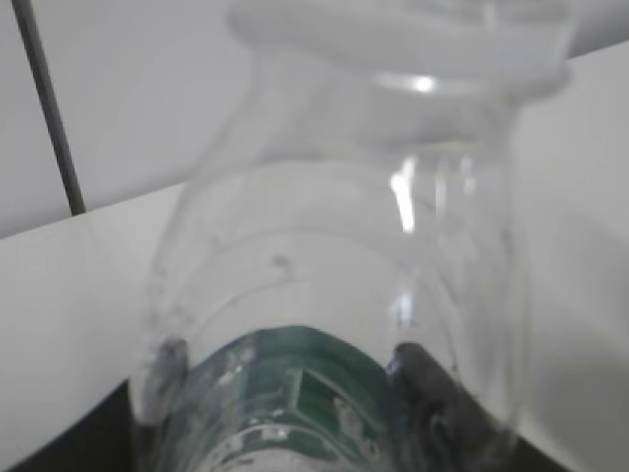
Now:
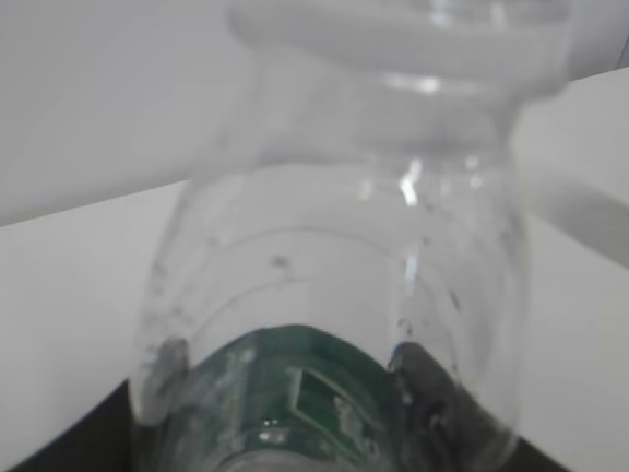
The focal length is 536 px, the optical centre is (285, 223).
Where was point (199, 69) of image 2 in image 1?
[280, 72]
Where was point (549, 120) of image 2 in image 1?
[597, 95]
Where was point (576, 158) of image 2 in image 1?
[616, 139]
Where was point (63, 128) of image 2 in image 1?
[172, 129]
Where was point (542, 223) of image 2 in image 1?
[576, 207]
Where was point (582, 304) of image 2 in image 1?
[601, 285]
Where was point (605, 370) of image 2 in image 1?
[612, 343]
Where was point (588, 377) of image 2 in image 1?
[596, 348]
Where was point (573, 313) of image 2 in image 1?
[593, 293]
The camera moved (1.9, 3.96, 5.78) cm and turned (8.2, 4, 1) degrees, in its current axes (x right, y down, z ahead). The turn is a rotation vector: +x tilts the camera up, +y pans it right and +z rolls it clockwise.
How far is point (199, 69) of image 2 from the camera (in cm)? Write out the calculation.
Same point in image 1: (280, 72)
Lens distortion: small
With the camera's turn undone = (280, 72) rotated by (-8.2, -4, -1) degrees = (241, 152)
Disparity in y = 152 − 69 = 83 px
Pixels from centre = 152 − 223 = -71 px
Depth = (focal length × move down − pixels from centre × move ahead) ÷ disparity = (536 × 3.96 − (-71) × 5.78) ÷ 83 = (2122.56 − (-410.38)) ÷ 83 = 2532.94 ÷ 83 = 30.5 cm
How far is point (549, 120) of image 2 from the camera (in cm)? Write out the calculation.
Same point in image 1: (597, 95)
Lens distortion: small
With the camera's turn undone = (597, 95) rotated by (-8.2, -4, -1) degrees = (541, 172)
Disparity in y = 172 − 120 = 52 px
Pixels from centre = 172 − 223 = -51 px
Depth = (focal length × move down − pixels from centre × move ahead) ÷ disparity = (536 × 3.96 − (-51) × 5.78) ÷ 52 = (2122.56 − (-294.78)) ÷ 52 = 2417.34 ÷ 52 = 46.5 cm
